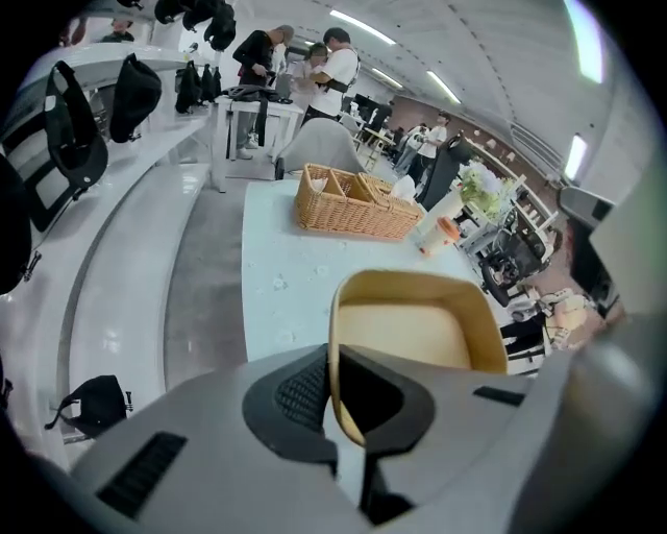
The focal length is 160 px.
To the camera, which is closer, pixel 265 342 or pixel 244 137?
pixel 265 342

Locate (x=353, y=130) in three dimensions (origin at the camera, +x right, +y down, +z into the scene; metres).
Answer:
(0.438, -2.617, 2.445)

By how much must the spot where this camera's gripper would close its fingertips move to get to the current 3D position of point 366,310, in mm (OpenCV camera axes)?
(27, -11, 40)

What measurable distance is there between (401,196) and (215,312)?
3.127 feet

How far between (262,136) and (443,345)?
141.2 cm

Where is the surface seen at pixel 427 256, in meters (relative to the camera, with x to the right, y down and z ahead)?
(0.304, -0.036, 0.449)

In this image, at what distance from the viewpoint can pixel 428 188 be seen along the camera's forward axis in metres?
0.886

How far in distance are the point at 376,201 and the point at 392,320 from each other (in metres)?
0.248

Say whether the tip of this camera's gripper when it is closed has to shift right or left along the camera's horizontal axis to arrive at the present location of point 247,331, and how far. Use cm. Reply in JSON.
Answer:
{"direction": "left", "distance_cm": 11.2}

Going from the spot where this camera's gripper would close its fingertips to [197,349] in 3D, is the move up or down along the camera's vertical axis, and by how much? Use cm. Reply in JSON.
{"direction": "down", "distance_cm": 34.3}

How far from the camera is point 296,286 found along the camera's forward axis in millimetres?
243

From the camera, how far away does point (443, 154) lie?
75.2cm

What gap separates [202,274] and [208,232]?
344 millimetres

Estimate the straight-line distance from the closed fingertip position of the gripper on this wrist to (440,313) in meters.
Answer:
0.128

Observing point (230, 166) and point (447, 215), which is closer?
point (447, 215)

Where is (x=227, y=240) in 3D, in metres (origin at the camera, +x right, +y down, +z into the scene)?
(-0.700, -0.184, 0.953)

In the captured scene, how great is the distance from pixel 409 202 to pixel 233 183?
1.598 metres

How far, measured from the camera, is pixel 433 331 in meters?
0.150

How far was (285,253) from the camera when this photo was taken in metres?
0.267

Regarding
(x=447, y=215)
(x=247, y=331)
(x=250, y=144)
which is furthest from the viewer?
(x=250, y=144)

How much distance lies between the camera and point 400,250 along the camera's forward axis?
0.410 meters

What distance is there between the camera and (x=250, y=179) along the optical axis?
54.56 inches

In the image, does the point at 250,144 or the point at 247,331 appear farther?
the point at 250,144

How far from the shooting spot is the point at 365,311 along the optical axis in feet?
0.492

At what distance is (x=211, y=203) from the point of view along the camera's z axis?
1056mm

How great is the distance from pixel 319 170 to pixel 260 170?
1.687 meters

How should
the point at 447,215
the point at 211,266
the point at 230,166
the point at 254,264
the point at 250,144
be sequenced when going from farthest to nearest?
the point at 250,144 > the point at 230,166 > the point at 211,266 > the point at 447,215 > the point at 254,264
